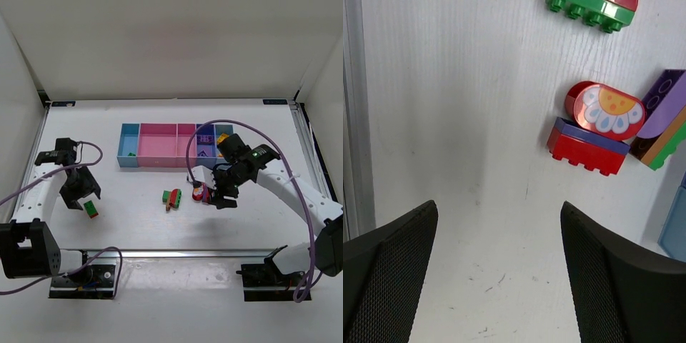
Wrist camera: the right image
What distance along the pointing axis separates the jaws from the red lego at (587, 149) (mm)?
91 millimetres
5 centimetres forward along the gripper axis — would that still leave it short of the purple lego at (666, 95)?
Yes
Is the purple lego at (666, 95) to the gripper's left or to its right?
Right
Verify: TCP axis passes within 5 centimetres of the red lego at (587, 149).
No
